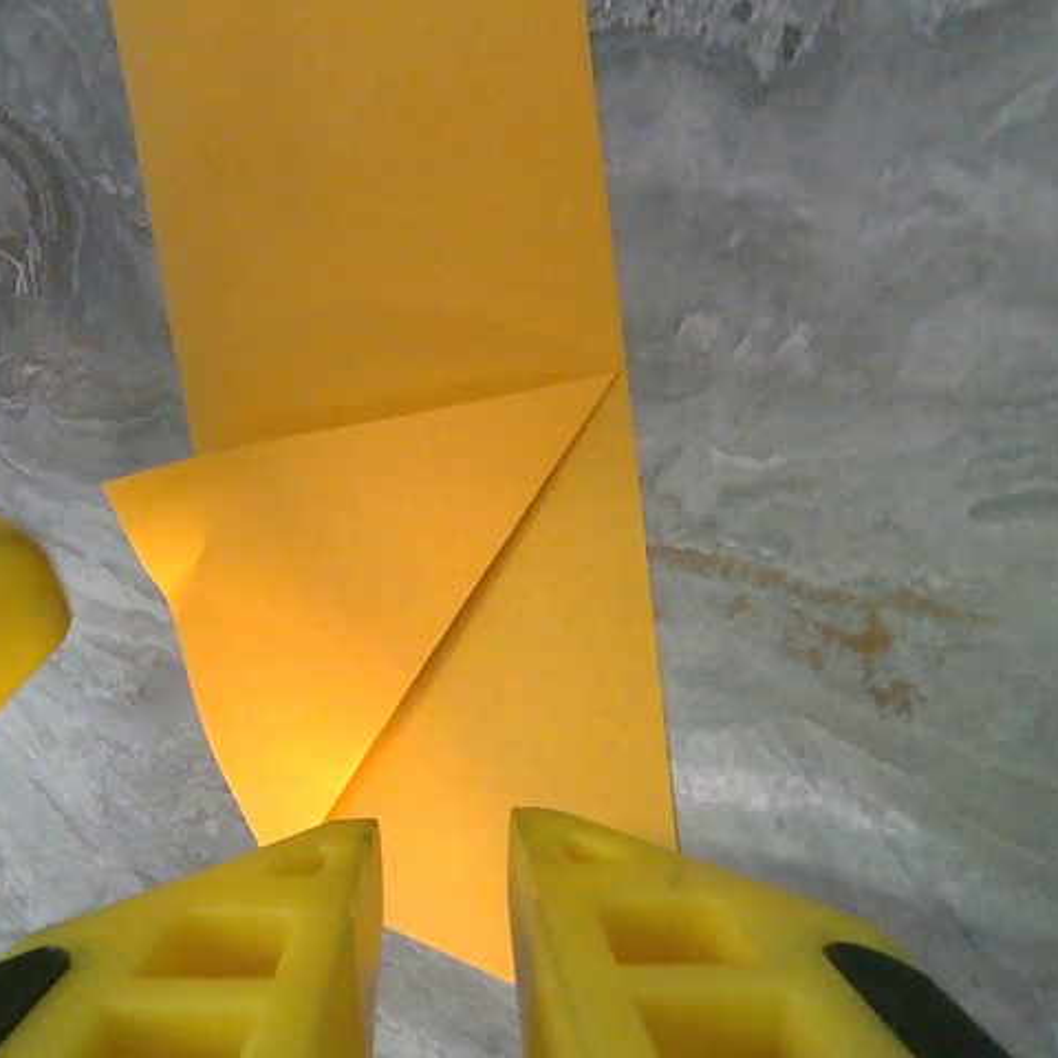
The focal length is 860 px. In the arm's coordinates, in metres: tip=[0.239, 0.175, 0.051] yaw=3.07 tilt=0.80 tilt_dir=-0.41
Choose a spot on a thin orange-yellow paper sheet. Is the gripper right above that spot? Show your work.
Thin orange-yellow paper sheet: pixel (393, 552)
Spot straight below the gripper: (633, 741)
Offset right in the picture ≈ -0.045 m
Offset up in the picture ≈ 0.021 m
Picture right, in the arm's axes = (cos(yaw), sin(yaw)) = (cos(3.07), sin(3.07)) = (-0.997, 0.072)
Picture up, in the arm's axes = (-sin(yaw), cos(yaw)) = (-0.072, -0.997)
Move = offset right × picture right + offset up × picture up = -0.045 × (-0.997, 0.072) + 0.021 × (-0.072, -0.997) = (0.043, -0.024) m
Target = tip + move = (0.239, 0.175) + (0.043, -0.024) = (0.282, 0.151) m
Distance to move = √(0.043² + (-0.024)²) = 0.049 m
Lined up (within 0.02 m)? 0.049 ≥ 0.02, so no
